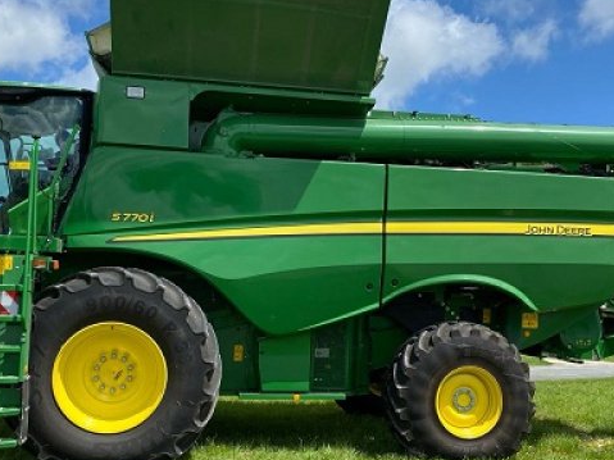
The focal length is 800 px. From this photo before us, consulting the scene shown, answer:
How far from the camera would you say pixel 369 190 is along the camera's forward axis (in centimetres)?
678

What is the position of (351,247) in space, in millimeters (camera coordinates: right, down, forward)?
(379, 152, 6712)

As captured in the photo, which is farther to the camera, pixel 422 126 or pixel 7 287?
pixel 422 126

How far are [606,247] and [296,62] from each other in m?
3.25

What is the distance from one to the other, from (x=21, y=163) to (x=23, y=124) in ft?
1.10

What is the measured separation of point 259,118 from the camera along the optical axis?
688cm

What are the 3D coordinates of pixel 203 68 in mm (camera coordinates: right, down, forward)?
(-864, -1342, 6688)

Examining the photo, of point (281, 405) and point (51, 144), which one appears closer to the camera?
point (51, 144)

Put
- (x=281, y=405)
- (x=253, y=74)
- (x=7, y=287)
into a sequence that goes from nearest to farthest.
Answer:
(x=7, y=287) < (x=253, y=74) < (x=281, y=405)

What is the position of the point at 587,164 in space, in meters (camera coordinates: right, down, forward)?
(2.67, -0.62, 7.60)

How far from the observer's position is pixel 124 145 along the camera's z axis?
6482 mm

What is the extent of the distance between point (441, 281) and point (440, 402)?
104cm

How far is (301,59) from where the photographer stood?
6.77 metres

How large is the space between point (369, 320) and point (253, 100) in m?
2.20

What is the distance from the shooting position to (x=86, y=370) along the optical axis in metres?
6.05

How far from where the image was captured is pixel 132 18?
6.37 metres

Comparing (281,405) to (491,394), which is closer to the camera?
(491,394)

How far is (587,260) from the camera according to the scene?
715 centimetres

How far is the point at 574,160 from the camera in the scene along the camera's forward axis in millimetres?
7453

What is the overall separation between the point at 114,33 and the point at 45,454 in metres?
3.29

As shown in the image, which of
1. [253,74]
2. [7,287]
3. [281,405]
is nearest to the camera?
[7,287]

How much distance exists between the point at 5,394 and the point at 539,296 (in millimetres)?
4518

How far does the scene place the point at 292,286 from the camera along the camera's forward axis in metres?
6.61
